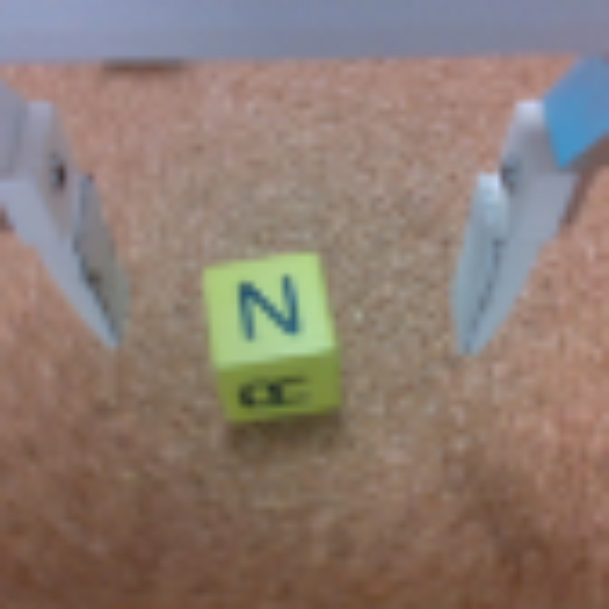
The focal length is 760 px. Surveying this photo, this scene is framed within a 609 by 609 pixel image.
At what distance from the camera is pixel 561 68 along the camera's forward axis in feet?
1.025

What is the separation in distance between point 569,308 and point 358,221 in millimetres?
78

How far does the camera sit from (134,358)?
248 mm

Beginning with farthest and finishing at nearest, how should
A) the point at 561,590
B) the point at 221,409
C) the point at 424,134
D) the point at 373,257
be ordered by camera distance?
1. the point at 424,134
2. the point at 373,257
3. the point at 221,409
4. the point at 561,590

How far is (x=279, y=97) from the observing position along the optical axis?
0.313 metres

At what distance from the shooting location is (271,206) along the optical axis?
0.281 metres

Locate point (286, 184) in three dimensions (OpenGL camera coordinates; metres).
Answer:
(-0.010, 0.045, -0.286)

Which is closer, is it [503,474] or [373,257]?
[503,474]

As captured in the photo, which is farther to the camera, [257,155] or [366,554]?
[257,155]

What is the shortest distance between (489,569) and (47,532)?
0.403 ft

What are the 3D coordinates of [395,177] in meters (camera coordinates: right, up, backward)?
(0.031, 0.048, -0.286)

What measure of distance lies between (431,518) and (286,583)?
0.044 meters

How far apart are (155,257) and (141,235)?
12 mm

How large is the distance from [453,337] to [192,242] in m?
0.098

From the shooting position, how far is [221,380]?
0.206 meters

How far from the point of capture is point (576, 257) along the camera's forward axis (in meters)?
0.262

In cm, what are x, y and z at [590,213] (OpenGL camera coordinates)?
(9.9, 3.3, -27.1)

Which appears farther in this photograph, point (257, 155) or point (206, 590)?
point (257, 155)

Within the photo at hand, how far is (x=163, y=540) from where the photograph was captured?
8.47 inches

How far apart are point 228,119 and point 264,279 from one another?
114 millimetres

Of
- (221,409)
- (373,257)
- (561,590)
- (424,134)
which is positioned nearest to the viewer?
(561,590)

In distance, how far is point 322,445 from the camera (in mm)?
228

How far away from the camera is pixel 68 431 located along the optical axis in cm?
23.4
